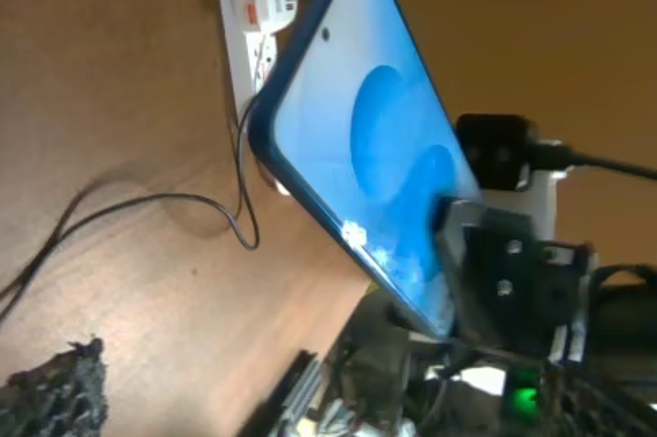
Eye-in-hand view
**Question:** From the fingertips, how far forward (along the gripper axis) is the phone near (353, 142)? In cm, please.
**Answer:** Measured along the approach axis, the fingertips are short of the phone near (353, 142) by 7.4 cm.

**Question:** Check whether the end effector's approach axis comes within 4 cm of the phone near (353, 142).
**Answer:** Yes.

